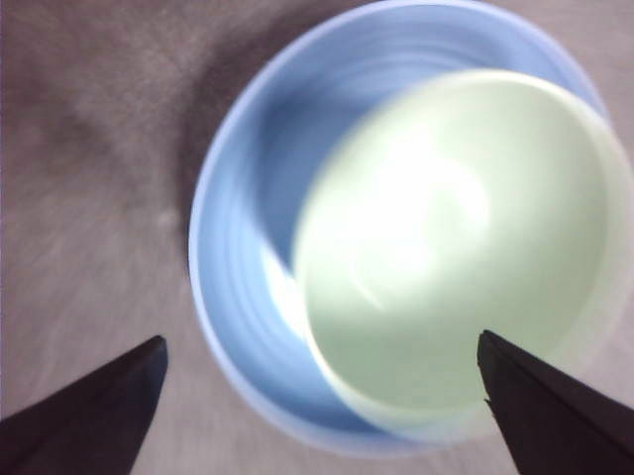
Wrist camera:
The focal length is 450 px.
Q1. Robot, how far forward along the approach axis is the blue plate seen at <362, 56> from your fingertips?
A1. 4.2 inches more.

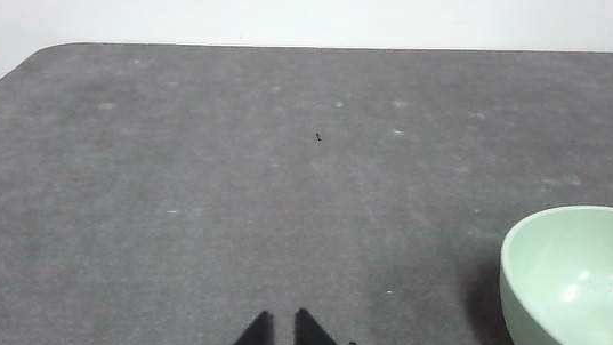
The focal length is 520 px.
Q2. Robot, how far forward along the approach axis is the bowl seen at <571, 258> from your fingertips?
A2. 6.2 inches more.

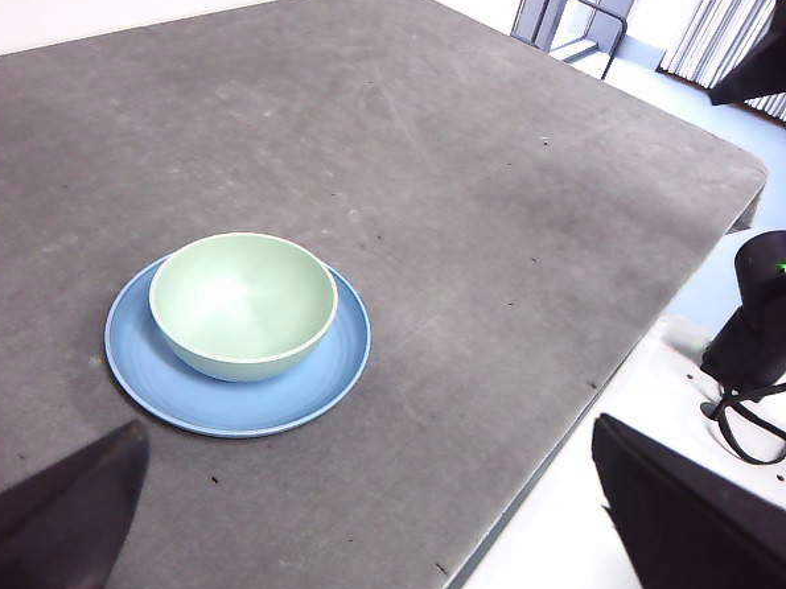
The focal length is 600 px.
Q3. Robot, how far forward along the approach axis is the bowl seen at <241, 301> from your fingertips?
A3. 14.6 inches more.

